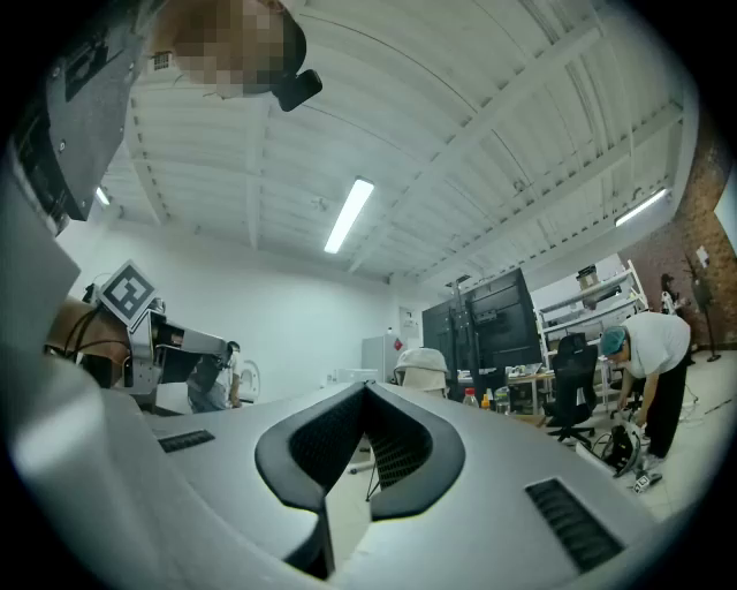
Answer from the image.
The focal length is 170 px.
* **nearer the camera, the surface at <268, 176> or the surface at <295, 310>:** the surface at <268, 176>
* **nearer the camera, the surface at <355, 299> or the surface at <427, 195>:** the surface at <427, 195>
* **nearer the camera, the surface at <526, 331> or the surface at <430, 263>:** the surface at <526, 331>
* **3D distance between the surface at <427, 195> and the surface at <407, 252>:** 1.34 m
* **distance from the surface at <295, 310> to the surface at <355, 299>:** 1.19 m
